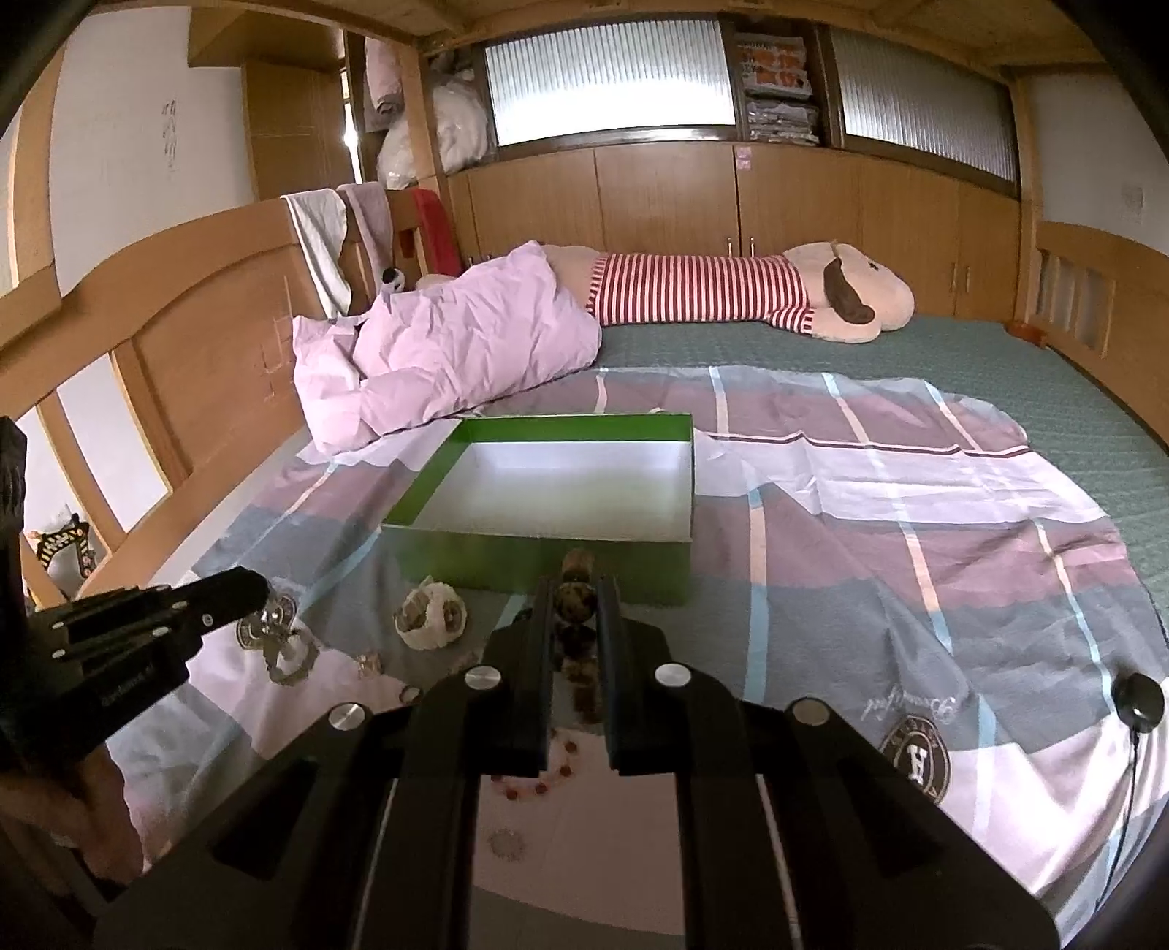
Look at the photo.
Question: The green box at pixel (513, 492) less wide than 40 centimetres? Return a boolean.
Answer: true

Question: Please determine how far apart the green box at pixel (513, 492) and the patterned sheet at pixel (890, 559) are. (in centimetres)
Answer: It comes to 41.1 centimetres.

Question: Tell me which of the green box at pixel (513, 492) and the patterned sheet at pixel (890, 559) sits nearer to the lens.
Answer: the patterned sheet

